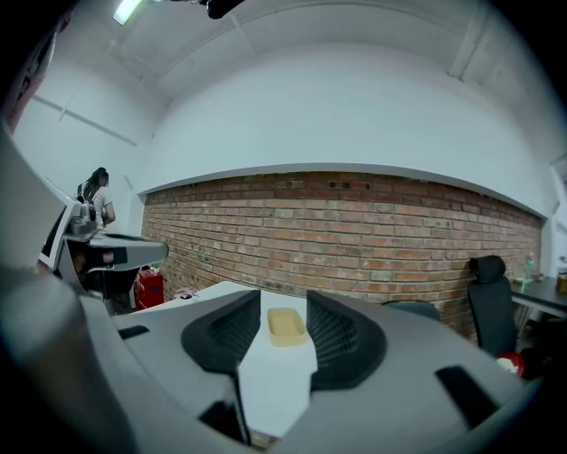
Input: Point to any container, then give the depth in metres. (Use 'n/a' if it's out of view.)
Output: (285,328), 0.393 metres
